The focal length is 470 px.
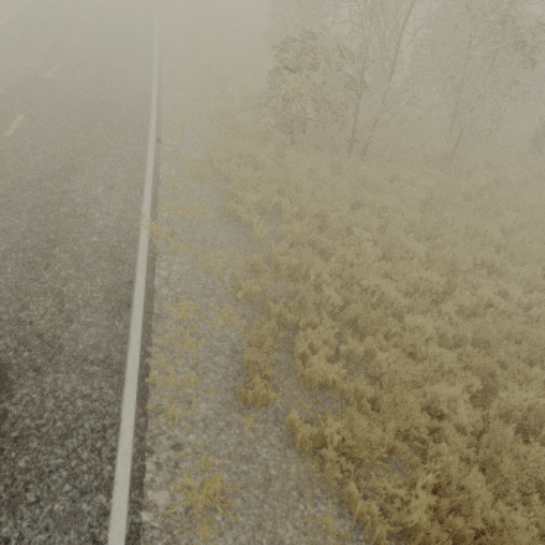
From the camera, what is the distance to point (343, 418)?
261 inches

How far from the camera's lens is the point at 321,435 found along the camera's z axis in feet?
21.3

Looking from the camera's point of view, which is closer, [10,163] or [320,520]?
[320,520]

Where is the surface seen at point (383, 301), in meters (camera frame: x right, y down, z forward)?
(2.00, 0.47, 9.15)

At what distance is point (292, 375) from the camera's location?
7344mm

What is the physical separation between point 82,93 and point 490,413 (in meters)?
13.9

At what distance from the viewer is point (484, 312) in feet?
32.4

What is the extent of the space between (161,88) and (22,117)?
5995 millimetres

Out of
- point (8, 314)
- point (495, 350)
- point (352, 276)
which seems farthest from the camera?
point (352, 276)

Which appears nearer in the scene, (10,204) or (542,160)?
(10,204)

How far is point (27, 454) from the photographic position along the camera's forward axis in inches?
209

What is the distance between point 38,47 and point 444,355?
1829 centimetres

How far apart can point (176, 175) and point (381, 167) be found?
655 cm

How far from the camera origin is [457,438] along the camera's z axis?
695 cm

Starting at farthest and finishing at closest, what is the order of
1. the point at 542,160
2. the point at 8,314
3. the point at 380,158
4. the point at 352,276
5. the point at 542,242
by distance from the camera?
the point at 542,160 > the point at 380,158 > the point at 542,242 > the point at 352,276 > the point at 8,314

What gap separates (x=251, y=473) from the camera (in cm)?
607

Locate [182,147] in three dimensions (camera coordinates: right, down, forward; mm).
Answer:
(-2628, -3633, 12962)

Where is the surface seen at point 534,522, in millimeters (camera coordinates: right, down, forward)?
(2847, 2722, 5929)

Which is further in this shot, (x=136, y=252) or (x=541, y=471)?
(x=136, y=252)

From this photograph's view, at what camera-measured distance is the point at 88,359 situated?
21.4 ft

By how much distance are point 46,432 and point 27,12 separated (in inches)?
963

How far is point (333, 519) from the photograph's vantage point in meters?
5.91

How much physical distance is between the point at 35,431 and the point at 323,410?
382 centimetres
